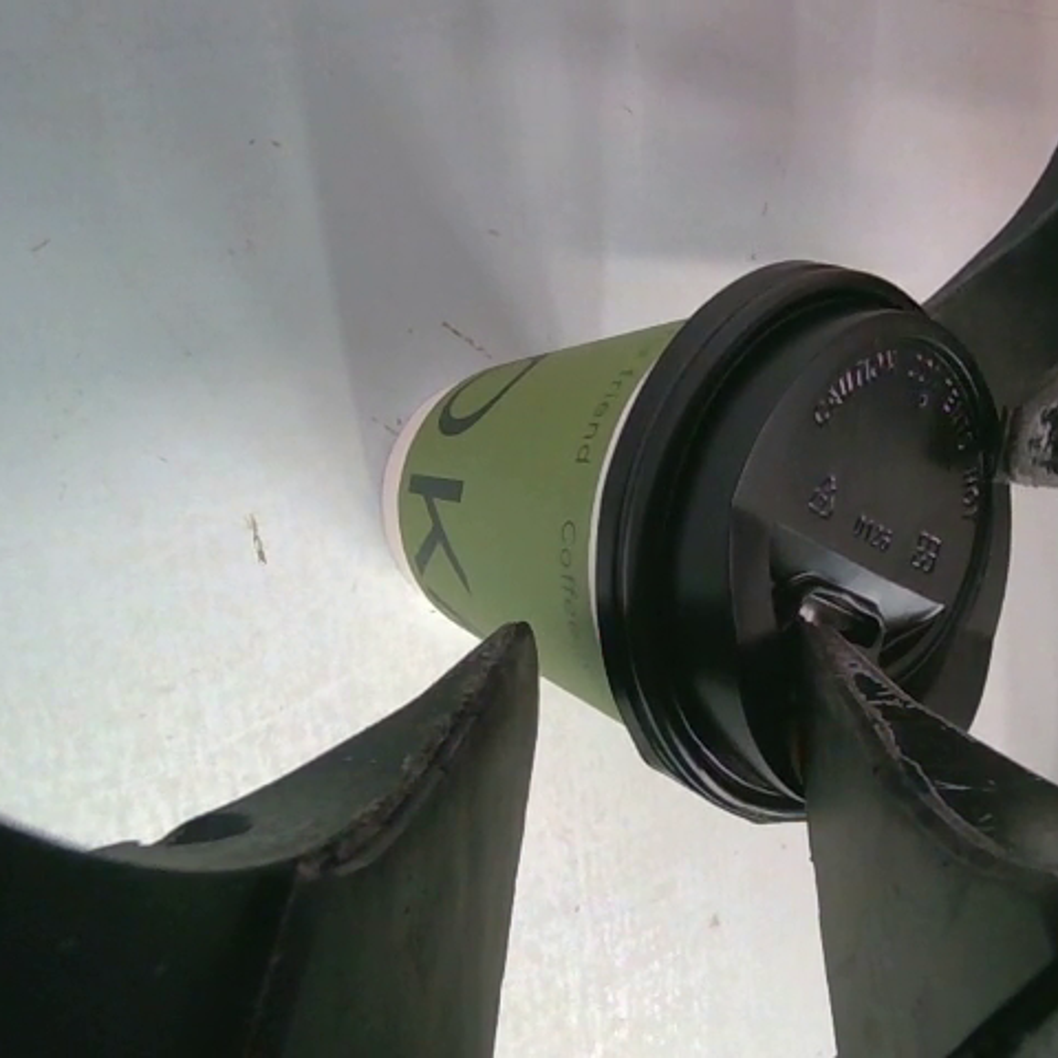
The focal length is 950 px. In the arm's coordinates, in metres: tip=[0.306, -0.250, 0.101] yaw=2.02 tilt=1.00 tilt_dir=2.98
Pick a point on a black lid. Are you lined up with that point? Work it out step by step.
Black lid: at (801, 490)
Where the gripper would land if lowered vertically: (662, 645)
Gap right in the picture ≈ 0.006 m
Gap up in the picture ≈ 0.025 m
Picture right, in the arm's axes = (cos(yaw), sin(yaw)) = (cos(2.02), sin(2.02)) = (-0.434, 0.901)
Picture up, in the arm's axes = (-sin(yaw), cos(yaw)) = (-0.901, -0.434)
Move = gap right × picture right + gap up × picture up = 0.006 × (-0.434, 0.901) + 0.025 × (-0.901, -0.434) = (-0.025, -0.005) m
Goal = tip + move = (0.306, -0.250) + (-0.025, -0.005) = (0.281, -0.255) m
Length of the move = √((-0.025)² + (-0.005)²) = 0.025 m
Lined up (within 0.02 m)? 0.025 ≥ 0.02, so no
